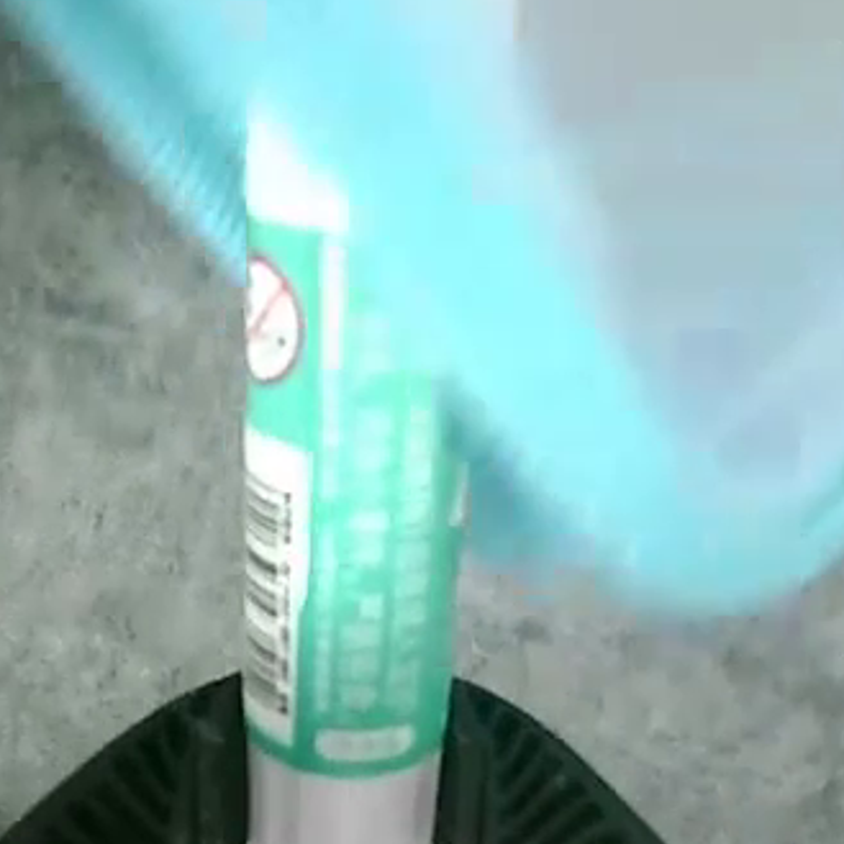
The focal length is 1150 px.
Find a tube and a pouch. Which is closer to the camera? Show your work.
Tube: at (339, 563), depth ≈ 10.6 cm
Pouch: at (722, 252), depth ≈ 17.9 cm
Depths: 10.6 < 17.9
Closer: tube
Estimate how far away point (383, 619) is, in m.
0.109
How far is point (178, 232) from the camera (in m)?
0.181
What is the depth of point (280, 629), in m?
0.111
